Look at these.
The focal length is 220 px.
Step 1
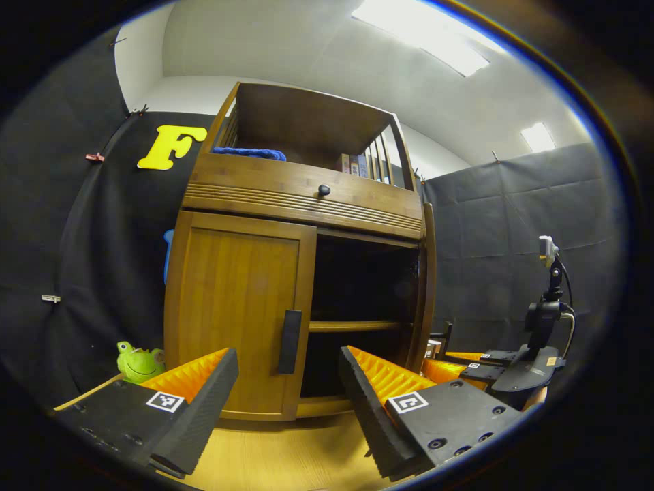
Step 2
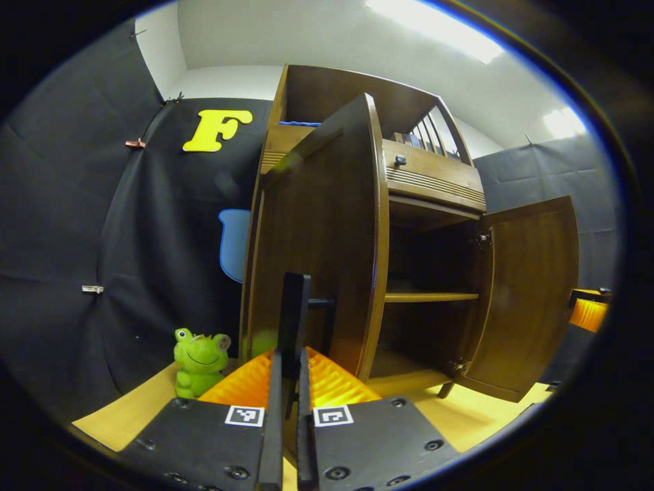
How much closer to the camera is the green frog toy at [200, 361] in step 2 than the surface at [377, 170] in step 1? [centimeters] 52.0 cm
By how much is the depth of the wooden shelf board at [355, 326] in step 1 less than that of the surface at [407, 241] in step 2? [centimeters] 36.0 cm
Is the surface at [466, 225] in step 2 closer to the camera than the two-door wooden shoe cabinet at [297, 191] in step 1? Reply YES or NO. NO
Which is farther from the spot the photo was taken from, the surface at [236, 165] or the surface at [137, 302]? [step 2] the surface at [236, 165]
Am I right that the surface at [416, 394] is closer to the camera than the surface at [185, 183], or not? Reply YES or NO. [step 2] YES
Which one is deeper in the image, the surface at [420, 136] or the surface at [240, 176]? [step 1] the surface at [420, 136]
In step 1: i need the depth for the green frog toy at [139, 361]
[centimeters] 31.0 cm
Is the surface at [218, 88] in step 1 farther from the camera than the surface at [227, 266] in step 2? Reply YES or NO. YES
